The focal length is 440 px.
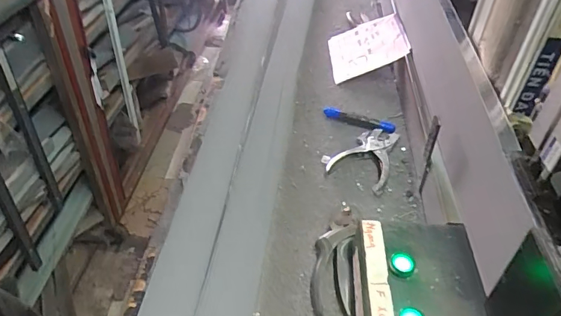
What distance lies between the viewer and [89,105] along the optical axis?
120.6cm

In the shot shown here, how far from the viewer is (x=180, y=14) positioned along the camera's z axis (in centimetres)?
178.8

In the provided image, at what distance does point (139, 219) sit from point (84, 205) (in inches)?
11.70

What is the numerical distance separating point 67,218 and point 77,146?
9.78 inches

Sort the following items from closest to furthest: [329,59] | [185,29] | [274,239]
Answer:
[274,239] < [329,59] < [185,29]

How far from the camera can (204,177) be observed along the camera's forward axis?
104.7cm

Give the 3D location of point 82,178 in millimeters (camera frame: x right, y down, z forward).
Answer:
(-601, 63, 1340)

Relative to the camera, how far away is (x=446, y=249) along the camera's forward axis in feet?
1.751

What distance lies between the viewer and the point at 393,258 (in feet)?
1.688

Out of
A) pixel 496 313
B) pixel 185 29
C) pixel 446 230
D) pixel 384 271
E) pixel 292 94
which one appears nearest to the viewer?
pixel 496 313

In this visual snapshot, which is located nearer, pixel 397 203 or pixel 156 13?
pixel 397 203

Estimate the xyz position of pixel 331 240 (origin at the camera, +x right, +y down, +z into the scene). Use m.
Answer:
(0.070, 0.113, 0.601)

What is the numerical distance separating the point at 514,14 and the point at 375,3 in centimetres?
73.7

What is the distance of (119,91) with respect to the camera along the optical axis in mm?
1419

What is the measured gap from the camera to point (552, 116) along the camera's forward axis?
15.09 inches

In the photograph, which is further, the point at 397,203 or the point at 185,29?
the point at 185,29

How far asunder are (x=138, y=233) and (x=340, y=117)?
1.061 m

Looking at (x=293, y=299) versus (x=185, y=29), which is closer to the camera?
(x=293, y=299)

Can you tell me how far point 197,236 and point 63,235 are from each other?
1.718 feet

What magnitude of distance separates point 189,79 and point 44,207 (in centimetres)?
112.5

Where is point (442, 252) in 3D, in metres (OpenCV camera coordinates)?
(0.195, 0.113, 0.532)

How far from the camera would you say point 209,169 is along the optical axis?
1.036m

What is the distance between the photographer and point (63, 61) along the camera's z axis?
41.94 inches
